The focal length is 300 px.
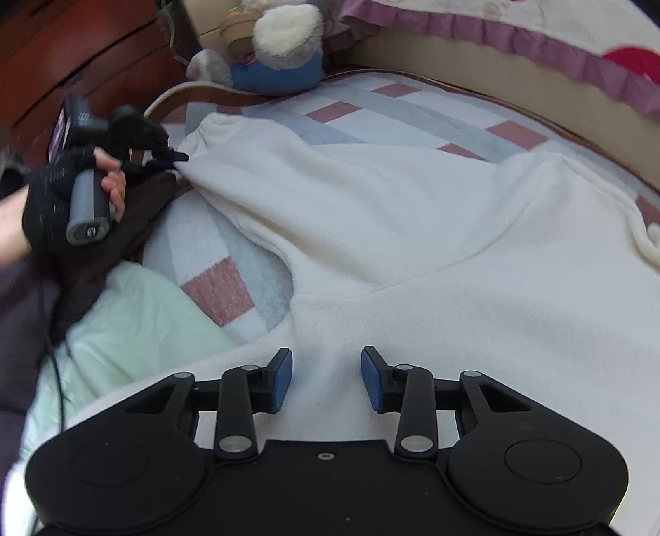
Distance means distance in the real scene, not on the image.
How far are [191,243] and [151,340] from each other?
0.124 metres

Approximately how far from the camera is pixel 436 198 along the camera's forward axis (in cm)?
24.5

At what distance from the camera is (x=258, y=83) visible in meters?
0.484

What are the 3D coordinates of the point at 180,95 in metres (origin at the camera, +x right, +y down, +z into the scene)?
(-0.248, -0.319, 0.413)

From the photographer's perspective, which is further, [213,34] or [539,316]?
[213,34]

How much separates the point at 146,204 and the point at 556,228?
0.425 metres

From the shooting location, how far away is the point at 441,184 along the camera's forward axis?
0.255 m

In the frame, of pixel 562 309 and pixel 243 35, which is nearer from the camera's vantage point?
pixel 562 309

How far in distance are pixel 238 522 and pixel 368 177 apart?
0.266 meters

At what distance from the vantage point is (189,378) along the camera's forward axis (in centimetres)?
8.7

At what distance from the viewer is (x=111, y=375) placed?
184 millimetres

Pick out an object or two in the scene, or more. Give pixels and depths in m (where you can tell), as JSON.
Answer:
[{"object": "white fleece garment", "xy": [412, 230]}, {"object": "checked bedspread", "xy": [222, 297], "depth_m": 0.238}, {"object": "stuffed toy", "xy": [280, 54], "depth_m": 0.377}]

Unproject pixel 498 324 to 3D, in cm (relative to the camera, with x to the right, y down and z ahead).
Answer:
(9.7, 2.3, 15.3)

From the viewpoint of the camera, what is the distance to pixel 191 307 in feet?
0.733

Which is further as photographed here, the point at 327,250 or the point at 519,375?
the point at 327,250

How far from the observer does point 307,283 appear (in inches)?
7.08

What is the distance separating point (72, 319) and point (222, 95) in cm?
46.7

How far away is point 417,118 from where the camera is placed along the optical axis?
0.357m
